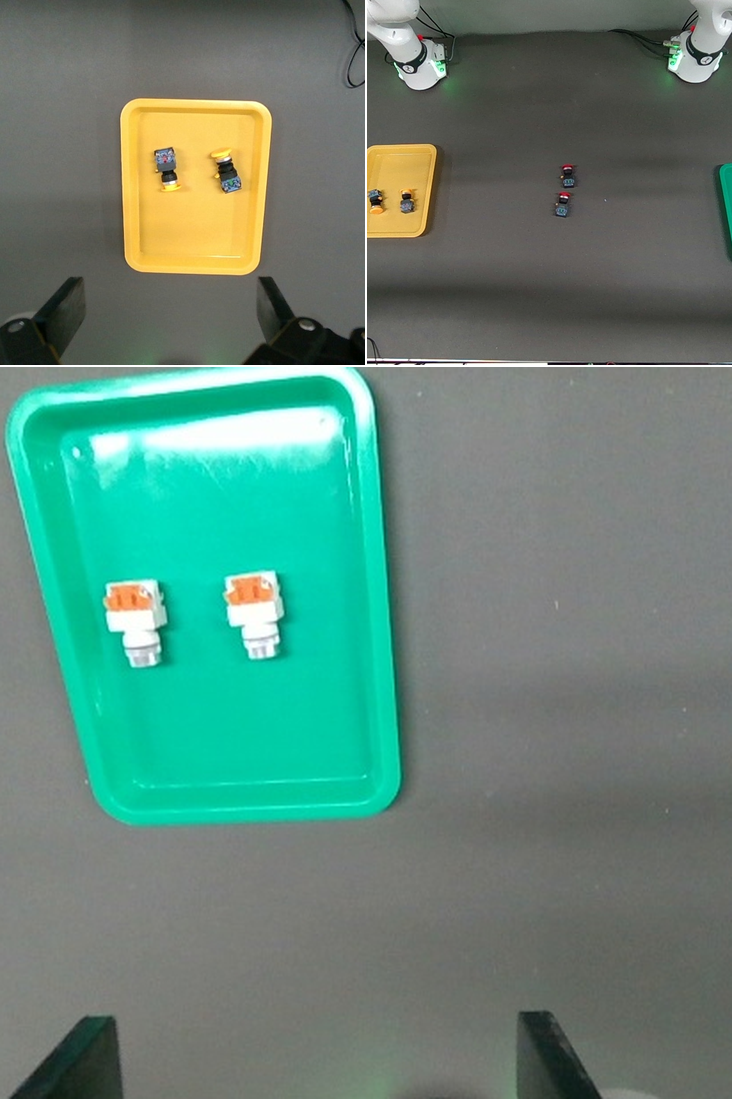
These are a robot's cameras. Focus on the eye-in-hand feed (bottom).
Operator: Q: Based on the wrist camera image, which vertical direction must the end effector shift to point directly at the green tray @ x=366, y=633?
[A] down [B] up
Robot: [B]
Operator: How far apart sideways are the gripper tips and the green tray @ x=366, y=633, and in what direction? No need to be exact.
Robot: 1 cm to the right
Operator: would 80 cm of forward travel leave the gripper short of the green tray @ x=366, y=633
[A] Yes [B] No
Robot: [B]
